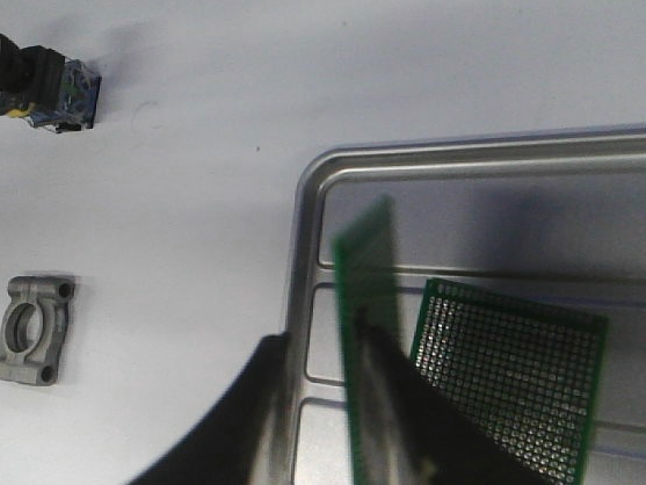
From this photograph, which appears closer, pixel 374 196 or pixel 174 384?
pixel 374 196

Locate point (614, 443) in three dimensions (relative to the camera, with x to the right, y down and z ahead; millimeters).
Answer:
(89, 61, 180)

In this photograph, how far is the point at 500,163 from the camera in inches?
8.38

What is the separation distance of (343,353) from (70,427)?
209mm

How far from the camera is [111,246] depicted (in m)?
0.294

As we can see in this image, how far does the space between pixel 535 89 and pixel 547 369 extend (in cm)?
10.2

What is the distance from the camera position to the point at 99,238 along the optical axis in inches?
11.77

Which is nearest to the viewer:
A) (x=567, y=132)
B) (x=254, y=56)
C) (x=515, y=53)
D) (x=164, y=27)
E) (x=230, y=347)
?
(x=567, y=132)

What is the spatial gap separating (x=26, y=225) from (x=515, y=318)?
270mm

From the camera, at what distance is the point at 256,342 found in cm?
24.5

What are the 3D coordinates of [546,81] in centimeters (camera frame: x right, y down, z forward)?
(8.4, -6.0, 21.4)

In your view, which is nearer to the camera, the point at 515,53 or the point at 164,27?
the point at 515,53

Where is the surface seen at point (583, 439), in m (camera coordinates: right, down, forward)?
(0.081, 0.061, 0.183)

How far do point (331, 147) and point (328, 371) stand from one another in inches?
3.74

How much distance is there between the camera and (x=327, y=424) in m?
0.222

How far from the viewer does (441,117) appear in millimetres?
230

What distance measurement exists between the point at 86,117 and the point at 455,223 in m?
0.217

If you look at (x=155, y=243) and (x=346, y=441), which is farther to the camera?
(x=155, y=243)

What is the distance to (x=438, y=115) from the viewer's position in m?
0.230

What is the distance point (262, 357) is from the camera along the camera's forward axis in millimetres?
101

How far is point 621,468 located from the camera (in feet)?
0.585

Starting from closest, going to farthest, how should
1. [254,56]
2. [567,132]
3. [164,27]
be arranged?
[567,132], [254,56], [164,27]
